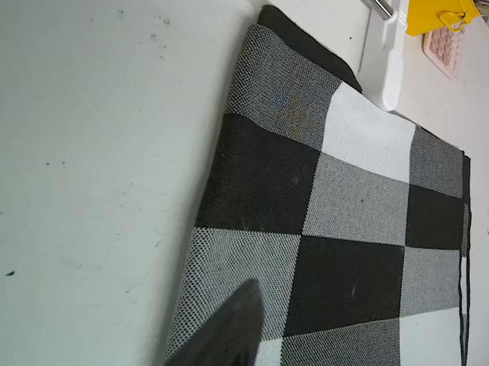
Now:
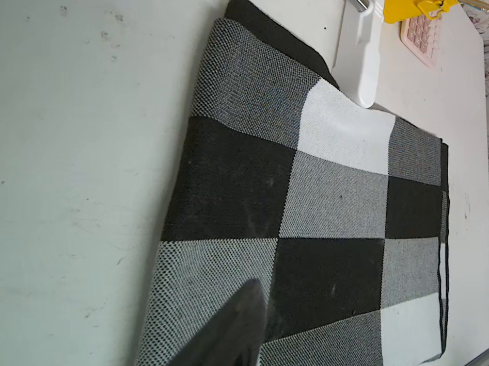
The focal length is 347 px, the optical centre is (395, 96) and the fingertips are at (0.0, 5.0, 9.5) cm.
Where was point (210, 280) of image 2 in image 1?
[236, 269]
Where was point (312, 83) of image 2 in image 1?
[335, 88]
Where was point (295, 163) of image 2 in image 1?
[319, 164]
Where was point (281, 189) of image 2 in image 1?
[305, 188]
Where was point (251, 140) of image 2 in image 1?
[278, 140]
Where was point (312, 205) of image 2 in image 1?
[334, 206]
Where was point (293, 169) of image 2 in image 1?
[317, 170]
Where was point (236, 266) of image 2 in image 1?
[261, 258]
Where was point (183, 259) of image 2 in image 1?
[213, 246]
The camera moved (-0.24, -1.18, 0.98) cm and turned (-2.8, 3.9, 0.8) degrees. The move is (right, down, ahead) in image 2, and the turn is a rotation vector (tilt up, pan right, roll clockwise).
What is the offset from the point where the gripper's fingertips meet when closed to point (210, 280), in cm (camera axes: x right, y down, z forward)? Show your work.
Same point in image 1: (236, 269)
Lens distortion: small
Corrected for the turn = (236, 269) rotated by (2.8, -3.9, -0.8) degrees = (213, 256)
Shift in y = 256 − 280 = -24 px
Pixels from centre = 256 − 96 = 160 px
Depth = (focal length × move down − pixels from centre × move ahead) ÷ shift = (347 × (-1.18) − 160 × 0.98) ÷ (-24) = (-409.46 − 156.8) ÷ (-24) = -566.26 ÷ (-24) = 23.6 cm
Right of the camera ≈ -12.6 cm
Down from the camera ≈ 11.8 cm
Offset = (right, down, depth) − fingertips = (-12.6, 11.8, 23.6) − (0.0, 5.0, 9.5) = (-12.6, 6.8, 14.1) cm
Is that point where the fingertips would close? no
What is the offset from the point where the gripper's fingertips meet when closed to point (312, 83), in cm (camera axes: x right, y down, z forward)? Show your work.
Same point in image 1: (335, 88)
Lens distortion: small, but non-square pixels can throw off triangulation
Depth by eye ≈ 34.3 cm
Right of the camera = (x − centre x) × depth ÷ focal length = (312 − 395) × 34.3 ÷ 347 = -8.2 cm
Down from the camera = (y − centre y) × depth ÷ focal length = (83 − 96) × 34.3 ÷ 347 = -1.3 cm
Offset = (right, down, depth) − fingertips = (-8.2, -1.3, 34.3) − (0.0, 5.0, 9.5) = (-8.2, -6.3, 24.8) cm
Is that point where the fingertips would close? no
